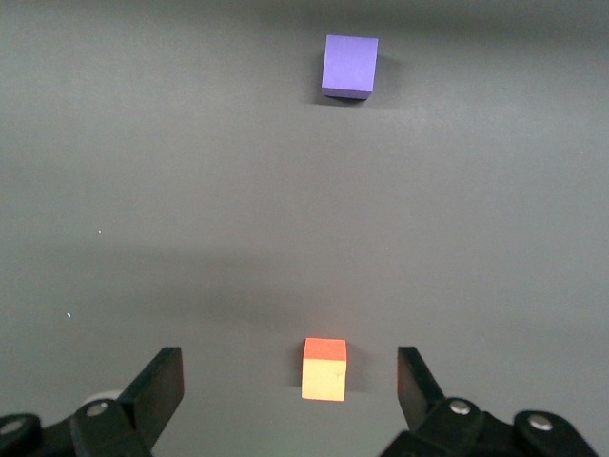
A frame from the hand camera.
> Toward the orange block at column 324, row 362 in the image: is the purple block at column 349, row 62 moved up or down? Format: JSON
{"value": "down"}
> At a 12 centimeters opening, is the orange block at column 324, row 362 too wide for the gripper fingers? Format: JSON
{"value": false}
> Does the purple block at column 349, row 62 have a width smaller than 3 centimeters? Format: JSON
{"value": false}
